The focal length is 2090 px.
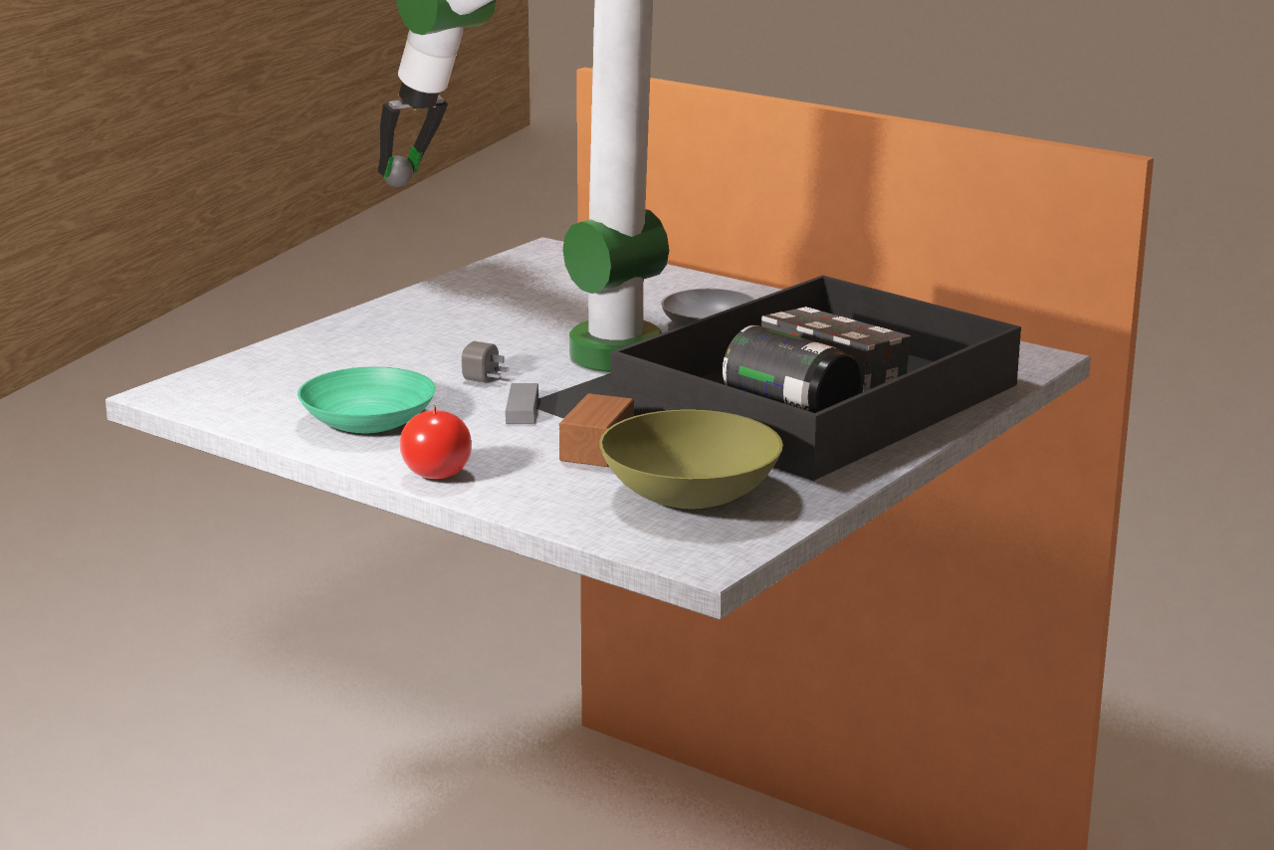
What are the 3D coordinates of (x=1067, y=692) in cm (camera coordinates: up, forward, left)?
(-37.4, 291.8, -60.2)

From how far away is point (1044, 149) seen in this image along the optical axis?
8.824 feet

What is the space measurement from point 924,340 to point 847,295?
0.411 feet

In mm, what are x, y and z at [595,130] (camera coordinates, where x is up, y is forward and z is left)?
(351, 2486, 49)

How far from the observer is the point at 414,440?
2219 mm

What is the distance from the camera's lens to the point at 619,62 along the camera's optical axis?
243.7 centimetres

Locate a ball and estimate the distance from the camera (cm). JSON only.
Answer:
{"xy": [399, 172], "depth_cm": 284.9}

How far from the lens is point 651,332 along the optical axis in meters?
2.60

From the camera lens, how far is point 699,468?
226.9 cm

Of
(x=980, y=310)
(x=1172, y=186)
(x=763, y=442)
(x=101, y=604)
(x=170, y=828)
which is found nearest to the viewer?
(x=763, y=442)

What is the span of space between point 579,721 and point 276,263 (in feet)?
9.04

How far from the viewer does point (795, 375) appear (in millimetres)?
2361

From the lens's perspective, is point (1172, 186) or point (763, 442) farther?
point (1172, 186)

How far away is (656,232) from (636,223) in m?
0.04

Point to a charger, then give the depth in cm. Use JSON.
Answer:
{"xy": [482, 361], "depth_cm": 250.9}

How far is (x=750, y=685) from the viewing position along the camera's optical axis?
3.26 metres

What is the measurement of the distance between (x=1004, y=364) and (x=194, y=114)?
3500 millimetres

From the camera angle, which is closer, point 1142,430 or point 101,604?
point 101,604

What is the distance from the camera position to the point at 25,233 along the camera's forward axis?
492.7cm
